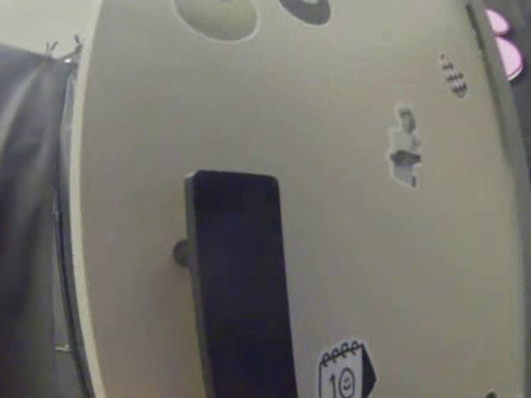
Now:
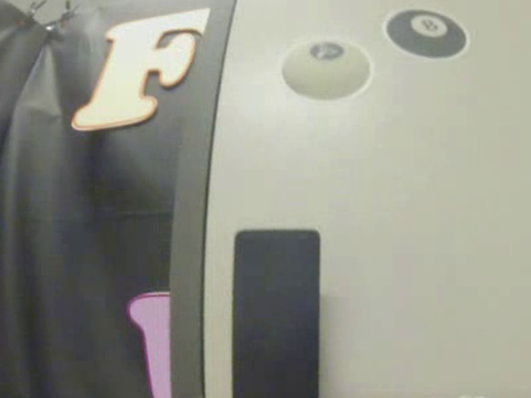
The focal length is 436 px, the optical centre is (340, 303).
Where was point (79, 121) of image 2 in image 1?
hidden
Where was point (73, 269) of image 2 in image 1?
hidden
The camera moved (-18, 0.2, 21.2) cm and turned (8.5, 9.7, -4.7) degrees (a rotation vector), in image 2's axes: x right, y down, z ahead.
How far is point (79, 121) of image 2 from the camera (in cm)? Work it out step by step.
Match in image 1: hidden, so can't triangulate
Depth by eye ≈ 59.4 cm
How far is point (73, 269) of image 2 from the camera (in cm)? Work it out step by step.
Match in image 1: hidden, so can't triangulate
Depth by eye ≈ 59.5 cm
